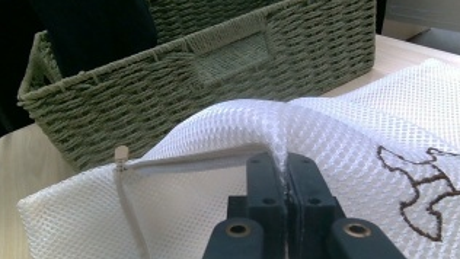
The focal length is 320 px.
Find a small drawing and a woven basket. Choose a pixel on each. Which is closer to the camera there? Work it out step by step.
Small drawing: pixel (433, 175), depth ~ 18.0 cm
Woven basket: pixel (259, 42), depth ~ 33.1 cm
Comparison: 18.0 < 33.1
Closer: small drawing
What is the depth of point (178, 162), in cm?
17.1
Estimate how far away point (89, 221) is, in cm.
16.8
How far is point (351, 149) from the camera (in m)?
0.176
